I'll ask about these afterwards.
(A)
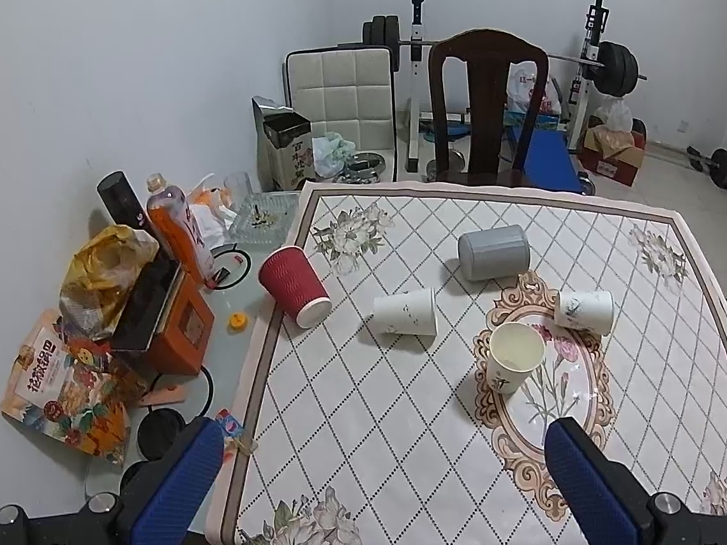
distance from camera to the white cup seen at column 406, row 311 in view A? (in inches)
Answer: 21.4 in
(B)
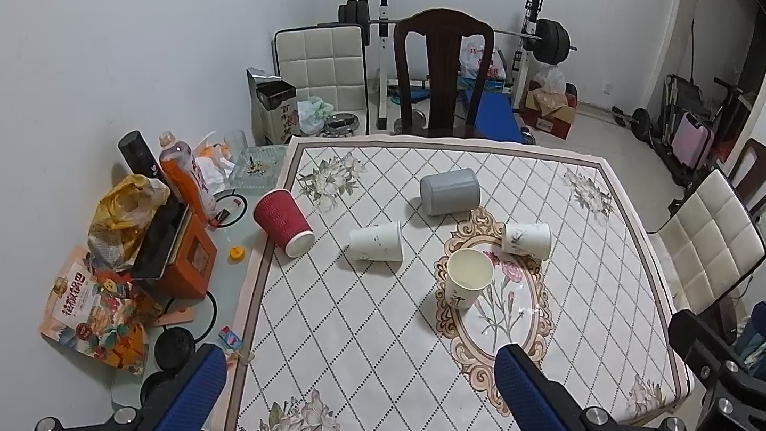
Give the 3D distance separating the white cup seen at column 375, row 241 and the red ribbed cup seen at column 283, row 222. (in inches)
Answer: 6.5 in
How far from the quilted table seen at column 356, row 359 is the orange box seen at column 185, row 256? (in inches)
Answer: 13.0 in
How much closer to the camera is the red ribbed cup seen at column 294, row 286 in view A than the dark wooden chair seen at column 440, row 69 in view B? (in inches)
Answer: 23.6 in
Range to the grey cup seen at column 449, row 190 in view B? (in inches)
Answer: 22.9 in
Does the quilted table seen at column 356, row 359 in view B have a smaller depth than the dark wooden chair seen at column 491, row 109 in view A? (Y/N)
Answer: Y
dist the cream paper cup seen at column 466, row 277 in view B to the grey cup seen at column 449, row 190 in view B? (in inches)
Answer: 7.5 in
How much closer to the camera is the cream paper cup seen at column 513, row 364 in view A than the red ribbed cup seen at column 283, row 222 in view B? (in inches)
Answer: 4.0 in
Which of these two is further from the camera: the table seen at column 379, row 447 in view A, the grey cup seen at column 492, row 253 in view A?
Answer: the grey cup
